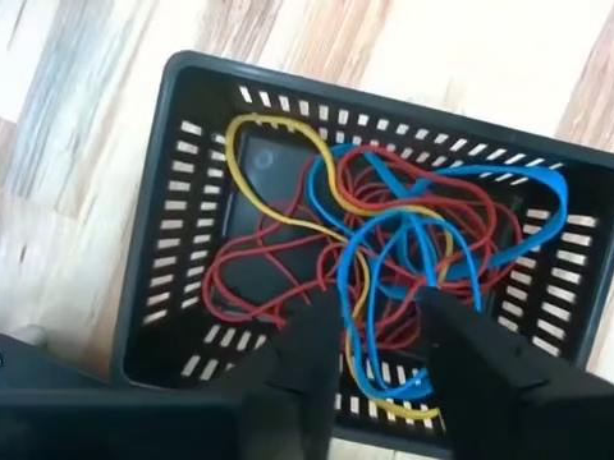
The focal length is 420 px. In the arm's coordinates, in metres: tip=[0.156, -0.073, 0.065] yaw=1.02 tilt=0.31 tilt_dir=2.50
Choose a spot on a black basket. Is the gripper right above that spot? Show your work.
Black basket: at (594, 275)
Going straight down, the gripper lands at: (367, 274)
Error right in the picture ≈ 0.074 m
Error up in the picture ≈ 0.003 m
Picture right, in the arm's axes = (cos(yaw), sin(yaw)) = (cos(1.02), sin(1.02)) = (0.523, 0.852)
Picture up, in the arm's axes = (-sin(yaw), cos(yaw)) = (-0.852, 0.523)
Move = error right · picture right + error up · picture up = 0.074 · (0.523, 0.852) + 0.003 · (-0.852, 0.523) = (0.036, 0.065) m
Target = tip + move = (0.156, -0.073) + (0.036, 0.065) = (0.192, -0.008) m
Length of the move = √(0.036² + 0.065²) = 0.074 m
Lined up (within 0.02 m)? 0.074 ≥ 0.02, so no
